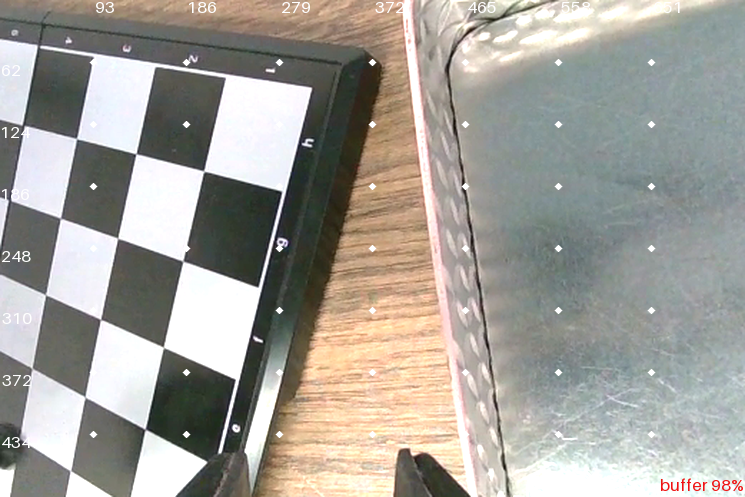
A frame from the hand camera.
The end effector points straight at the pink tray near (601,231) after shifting 7.6 centimetres to the right and 2.1 centimetres up.
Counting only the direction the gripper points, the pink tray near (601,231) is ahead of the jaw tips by 7.2 centimetres.
